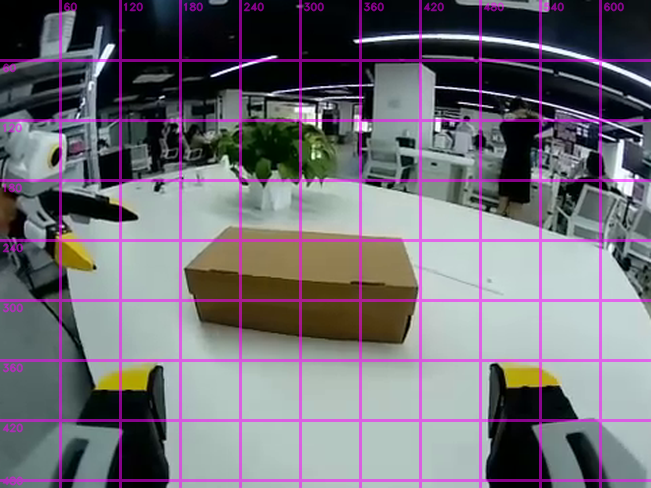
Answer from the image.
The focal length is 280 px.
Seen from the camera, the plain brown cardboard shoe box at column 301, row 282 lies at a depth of 33.0 centimeters.
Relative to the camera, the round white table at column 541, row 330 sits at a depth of 35.0 centimeters.
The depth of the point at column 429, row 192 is 313.1 centimeters.
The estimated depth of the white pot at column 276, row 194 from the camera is 86.6 centimeters.
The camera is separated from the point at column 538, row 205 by 234.7 centimeters.
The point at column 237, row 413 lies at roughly 24.7 centimeters from the camera.
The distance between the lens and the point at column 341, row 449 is 21.4 centimeters.
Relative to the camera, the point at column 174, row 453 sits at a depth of 18.6 centimeters.
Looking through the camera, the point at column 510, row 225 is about 83.4 centimeters away.
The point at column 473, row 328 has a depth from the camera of 37.5 centimeters.
